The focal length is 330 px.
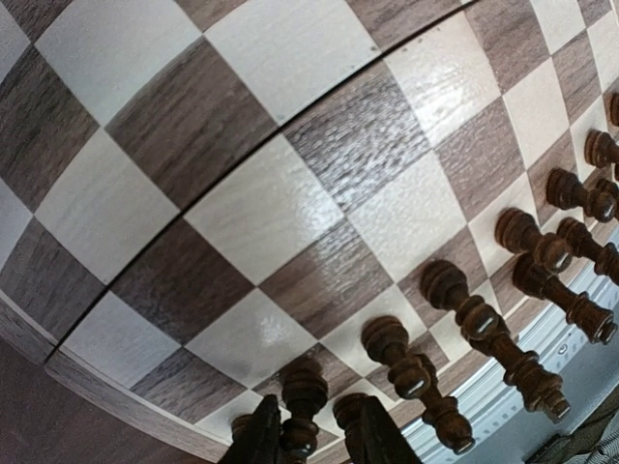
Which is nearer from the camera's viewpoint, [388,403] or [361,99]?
[361,99]

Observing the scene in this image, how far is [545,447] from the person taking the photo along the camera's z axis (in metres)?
0.367

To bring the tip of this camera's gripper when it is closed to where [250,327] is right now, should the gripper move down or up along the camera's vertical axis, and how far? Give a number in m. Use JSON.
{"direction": "up", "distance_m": 0.028}

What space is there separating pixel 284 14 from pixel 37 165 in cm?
6.9

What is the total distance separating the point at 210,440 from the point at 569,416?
0.514 m

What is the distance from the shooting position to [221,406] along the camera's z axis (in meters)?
0.104

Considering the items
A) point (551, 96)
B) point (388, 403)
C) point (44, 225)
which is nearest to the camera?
point (44, 225)

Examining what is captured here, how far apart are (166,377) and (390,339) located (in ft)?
0.241

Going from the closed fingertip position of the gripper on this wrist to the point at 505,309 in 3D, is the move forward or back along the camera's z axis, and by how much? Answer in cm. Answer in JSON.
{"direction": "forward", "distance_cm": 3.2}

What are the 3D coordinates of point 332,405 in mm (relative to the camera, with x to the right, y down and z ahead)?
(6, 65, 119)

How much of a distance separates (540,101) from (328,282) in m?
0.093

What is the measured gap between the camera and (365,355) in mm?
111

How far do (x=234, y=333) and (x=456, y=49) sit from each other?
0.102 meters

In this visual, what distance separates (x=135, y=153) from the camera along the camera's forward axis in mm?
64

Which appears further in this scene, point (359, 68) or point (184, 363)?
point (184, 363)

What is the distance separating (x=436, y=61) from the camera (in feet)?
0.238

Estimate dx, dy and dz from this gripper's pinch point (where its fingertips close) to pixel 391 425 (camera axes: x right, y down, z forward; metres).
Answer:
(0.018, -0.006, -0.020)

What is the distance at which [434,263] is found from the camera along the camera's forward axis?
0.101m

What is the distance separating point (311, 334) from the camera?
9.9cm

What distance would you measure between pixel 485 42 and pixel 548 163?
2.10 inches

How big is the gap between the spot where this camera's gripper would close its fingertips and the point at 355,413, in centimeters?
2.8

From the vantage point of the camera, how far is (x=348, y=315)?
0.328ft

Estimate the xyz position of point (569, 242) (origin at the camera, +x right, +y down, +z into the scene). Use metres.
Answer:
(0.106, 0.000, 0.110)

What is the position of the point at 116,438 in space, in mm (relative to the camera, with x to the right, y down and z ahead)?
(-111, 108, 133)

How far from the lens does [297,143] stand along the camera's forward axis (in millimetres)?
74

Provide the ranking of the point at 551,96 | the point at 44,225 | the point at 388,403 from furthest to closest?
the point at 388,403 → the point at 551,96 → the point at 44,225

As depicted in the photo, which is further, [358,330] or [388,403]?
[388,403]
